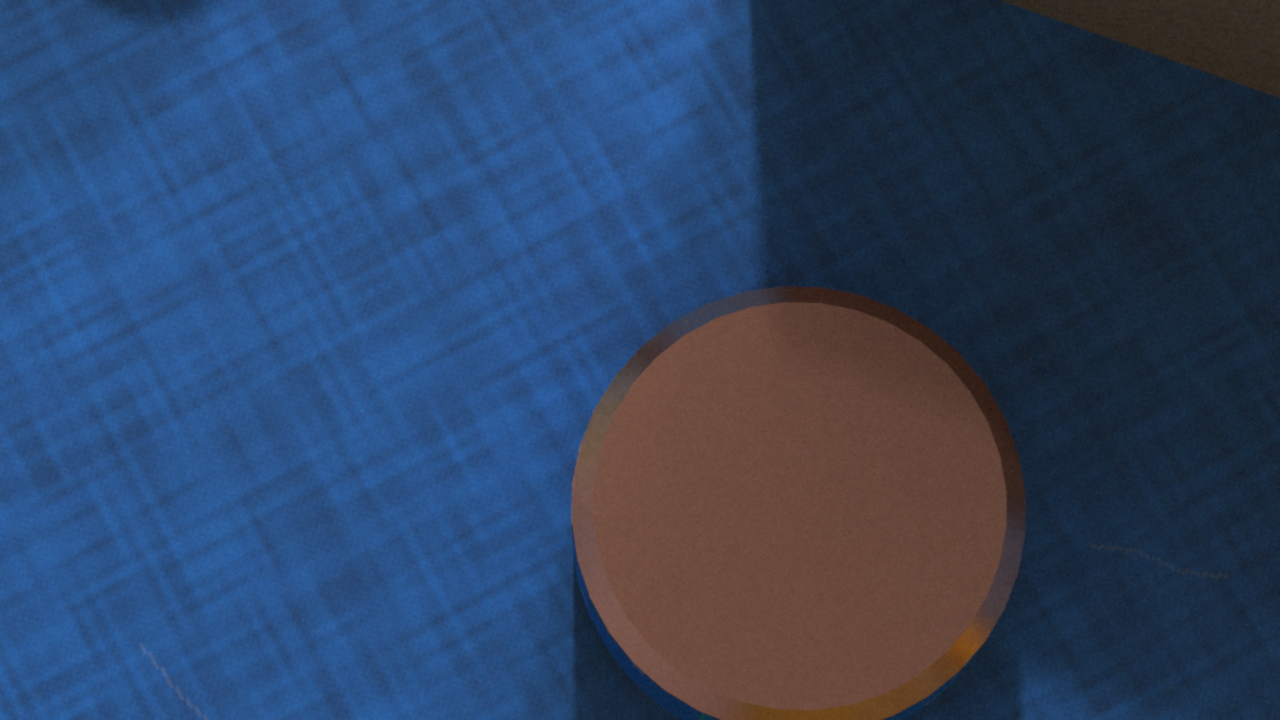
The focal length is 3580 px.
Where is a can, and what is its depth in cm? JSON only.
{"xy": [796, 511], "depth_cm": 66.3}
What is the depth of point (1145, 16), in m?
0.701
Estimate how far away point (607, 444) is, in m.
0.666
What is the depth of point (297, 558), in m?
0.696
